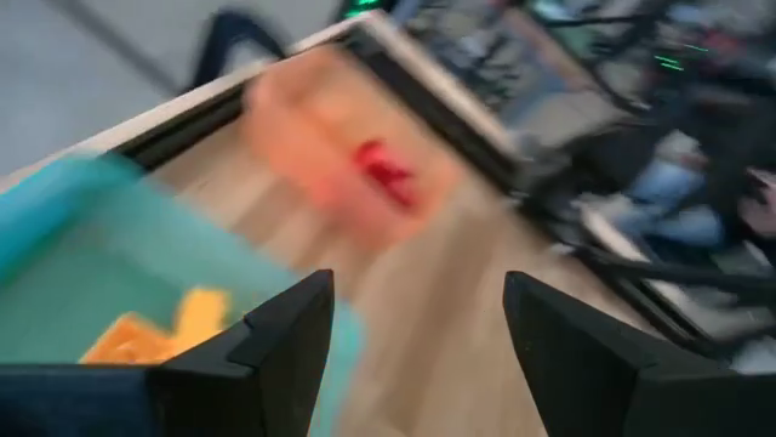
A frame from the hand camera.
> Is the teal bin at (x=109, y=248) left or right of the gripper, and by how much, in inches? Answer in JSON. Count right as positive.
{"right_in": -7.3}
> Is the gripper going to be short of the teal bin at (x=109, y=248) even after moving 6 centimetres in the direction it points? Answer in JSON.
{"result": true}
